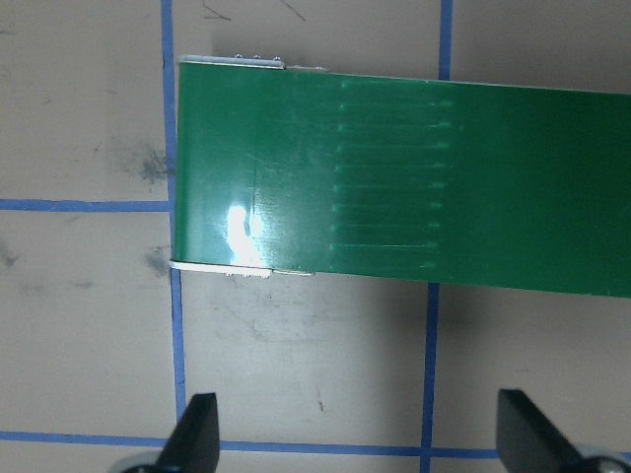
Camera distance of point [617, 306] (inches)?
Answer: It's roughly 16.5 inches from the lens.
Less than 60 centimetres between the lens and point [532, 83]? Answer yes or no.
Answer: yes
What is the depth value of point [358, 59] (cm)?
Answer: Maybe 39.8 centimetres.
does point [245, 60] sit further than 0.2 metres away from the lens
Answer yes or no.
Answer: yes
